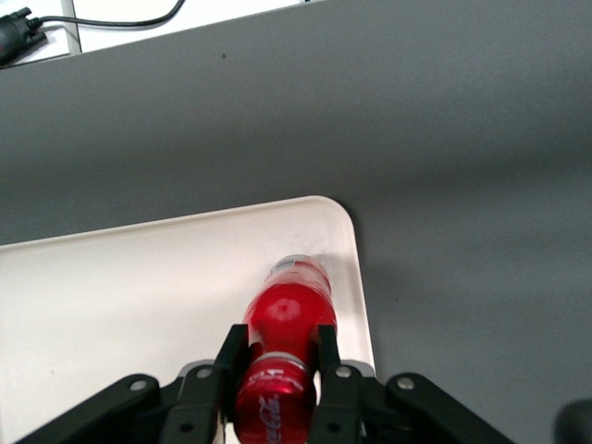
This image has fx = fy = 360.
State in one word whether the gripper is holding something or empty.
Holding

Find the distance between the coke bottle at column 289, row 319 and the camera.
The coke bottle at column 289, row 319 sits about 5.8 inches away.

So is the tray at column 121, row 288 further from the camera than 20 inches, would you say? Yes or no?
No

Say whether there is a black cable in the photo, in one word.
Yes

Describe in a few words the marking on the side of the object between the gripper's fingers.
White cursive lettering

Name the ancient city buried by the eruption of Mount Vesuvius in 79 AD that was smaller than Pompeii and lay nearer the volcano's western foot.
Herculaneum

